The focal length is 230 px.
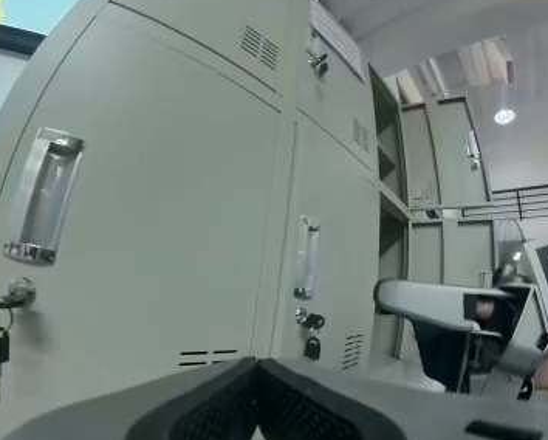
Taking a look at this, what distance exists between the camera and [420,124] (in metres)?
0.76

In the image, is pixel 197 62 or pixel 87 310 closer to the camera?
pixel 87 310

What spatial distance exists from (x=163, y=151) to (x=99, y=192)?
7.2 centimetres

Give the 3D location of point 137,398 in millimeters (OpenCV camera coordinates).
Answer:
(-46, 60, 57)

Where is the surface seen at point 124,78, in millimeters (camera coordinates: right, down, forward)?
(-142, -143, 188)

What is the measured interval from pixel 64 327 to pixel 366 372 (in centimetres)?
51.7

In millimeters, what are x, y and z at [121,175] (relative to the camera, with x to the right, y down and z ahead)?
(-131, -41, 179)

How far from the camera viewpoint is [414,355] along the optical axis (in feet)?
1.88

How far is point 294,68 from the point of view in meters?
0.38

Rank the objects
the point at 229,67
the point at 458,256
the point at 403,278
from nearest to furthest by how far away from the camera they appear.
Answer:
the point at 229,67
the point at 458,256
the point at 403,278

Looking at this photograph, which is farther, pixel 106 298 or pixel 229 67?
pixel 229 67

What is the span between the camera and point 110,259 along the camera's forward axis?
16.4 centimetres

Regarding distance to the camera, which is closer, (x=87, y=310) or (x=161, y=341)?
(x=87, y=310)

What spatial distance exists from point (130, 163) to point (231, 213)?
11.3 cm

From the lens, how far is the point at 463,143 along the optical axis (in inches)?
25.51

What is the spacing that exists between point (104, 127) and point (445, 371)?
38.6 cm

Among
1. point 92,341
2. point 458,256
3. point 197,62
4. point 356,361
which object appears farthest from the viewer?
point 458,256

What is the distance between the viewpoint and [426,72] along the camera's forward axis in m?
3.46

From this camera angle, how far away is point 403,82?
3.71 meters

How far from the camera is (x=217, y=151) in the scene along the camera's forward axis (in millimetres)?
250

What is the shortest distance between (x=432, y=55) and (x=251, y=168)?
5.959ft

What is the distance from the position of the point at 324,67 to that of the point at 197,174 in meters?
0.32

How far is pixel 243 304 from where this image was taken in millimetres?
244
